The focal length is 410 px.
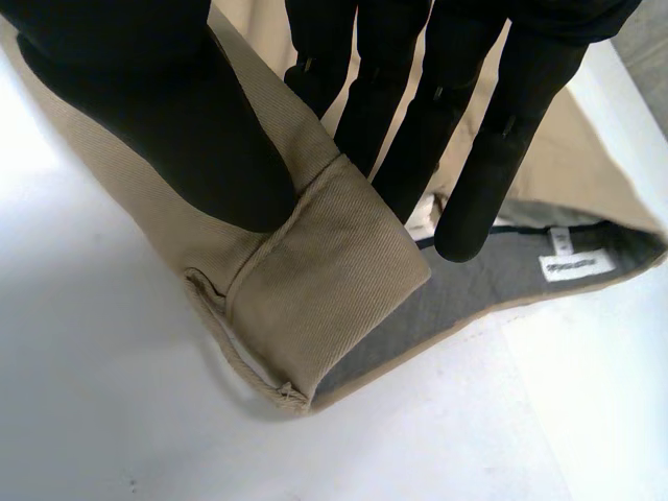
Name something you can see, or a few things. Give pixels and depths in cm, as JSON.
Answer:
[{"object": "white label", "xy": [576, 266], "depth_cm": 27.5}]

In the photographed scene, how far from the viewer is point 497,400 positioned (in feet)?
0.667

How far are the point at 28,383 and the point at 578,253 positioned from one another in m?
0.307

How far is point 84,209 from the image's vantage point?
0.443 ft

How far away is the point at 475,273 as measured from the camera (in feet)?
0.733

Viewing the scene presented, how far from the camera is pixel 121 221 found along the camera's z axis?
13.9cm

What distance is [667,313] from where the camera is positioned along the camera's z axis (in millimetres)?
330

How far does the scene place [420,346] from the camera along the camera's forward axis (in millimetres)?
187

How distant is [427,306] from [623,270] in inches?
7.74

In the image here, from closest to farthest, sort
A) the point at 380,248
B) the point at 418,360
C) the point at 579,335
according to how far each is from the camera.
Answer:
the point at 380,248
the point at 418,360
the point at 579,335

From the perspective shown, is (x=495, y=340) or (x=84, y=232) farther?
(x=495, y=340)

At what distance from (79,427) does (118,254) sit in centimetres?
5.3

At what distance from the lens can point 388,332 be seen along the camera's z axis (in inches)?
7.09

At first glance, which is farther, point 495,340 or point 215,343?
point 495,340

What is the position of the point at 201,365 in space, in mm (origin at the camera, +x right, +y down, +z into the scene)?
(-43, 40, 137)

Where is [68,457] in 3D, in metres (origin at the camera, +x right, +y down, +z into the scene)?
(-0.074, 0.060, 0.116)

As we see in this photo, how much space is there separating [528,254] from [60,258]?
24.5cm

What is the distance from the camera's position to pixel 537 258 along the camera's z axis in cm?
25.8
